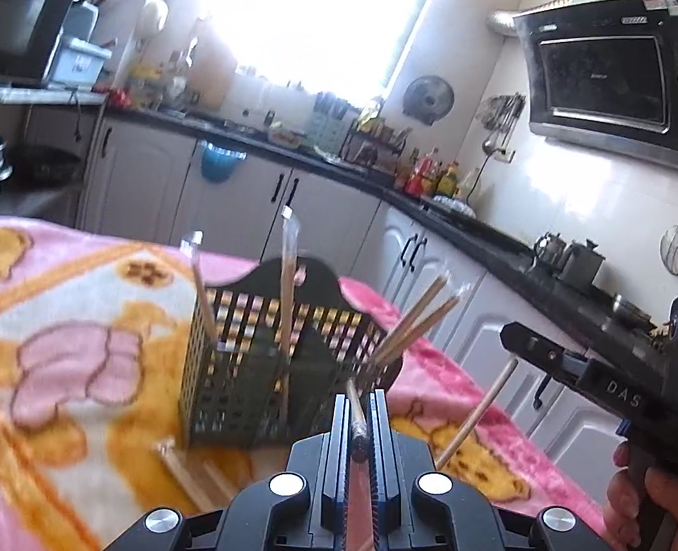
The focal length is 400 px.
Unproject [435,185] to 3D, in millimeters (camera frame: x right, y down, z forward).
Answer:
(497, -474, 1988)

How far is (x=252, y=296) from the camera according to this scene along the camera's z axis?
0.33m

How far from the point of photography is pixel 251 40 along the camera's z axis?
73.13 inches

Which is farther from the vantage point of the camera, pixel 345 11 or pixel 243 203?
pixel 345 11

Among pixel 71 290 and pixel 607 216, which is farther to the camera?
pixel 607 216

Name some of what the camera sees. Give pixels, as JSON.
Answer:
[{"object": "wrapped chopstick", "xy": [357, 420]}, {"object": "dark mesh utensil basket", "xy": [263, 375]}]

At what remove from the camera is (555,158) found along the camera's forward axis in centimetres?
151.6

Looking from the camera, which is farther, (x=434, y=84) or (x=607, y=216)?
(x=434, y=84)

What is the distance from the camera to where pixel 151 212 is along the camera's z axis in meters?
1.49

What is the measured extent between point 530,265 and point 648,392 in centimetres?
125.9

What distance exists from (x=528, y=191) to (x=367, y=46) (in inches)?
48.35

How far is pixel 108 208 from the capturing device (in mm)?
1429

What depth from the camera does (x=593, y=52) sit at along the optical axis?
1.07 metres

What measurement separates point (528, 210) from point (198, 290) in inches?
66.59

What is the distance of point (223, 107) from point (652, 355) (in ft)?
6.78

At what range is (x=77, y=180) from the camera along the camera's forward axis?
1.27m

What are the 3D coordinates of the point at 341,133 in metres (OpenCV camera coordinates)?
(0.012, -0.769, 2.060)

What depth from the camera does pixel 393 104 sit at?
2.06m
